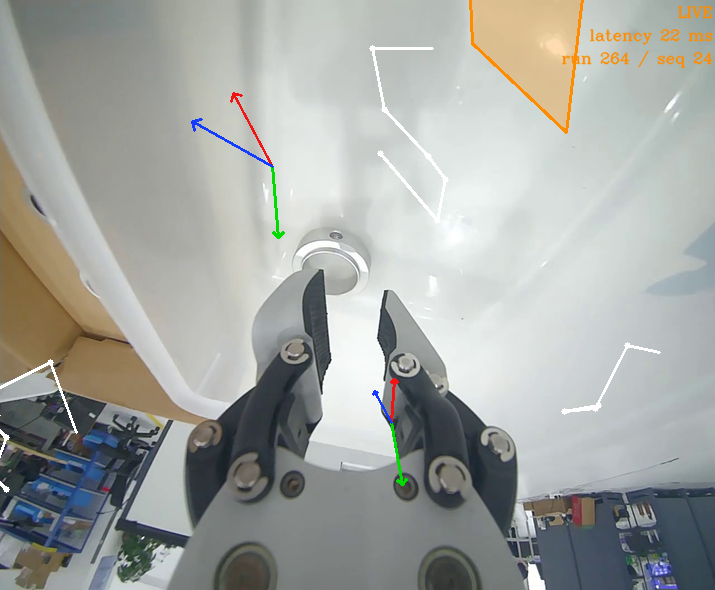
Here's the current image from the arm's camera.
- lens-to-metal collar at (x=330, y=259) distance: 163 mm
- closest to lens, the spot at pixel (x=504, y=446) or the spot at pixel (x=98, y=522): The spot at pixel (x=504, y=446)
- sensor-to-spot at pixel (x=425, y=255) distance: 166 mm
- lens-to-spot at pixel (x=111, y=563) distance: 3381 mm
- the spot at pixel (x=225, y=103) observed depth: 121 mm
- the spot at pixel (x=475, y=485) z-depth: 64 mm
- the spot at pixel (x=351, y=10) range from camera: 92 mm
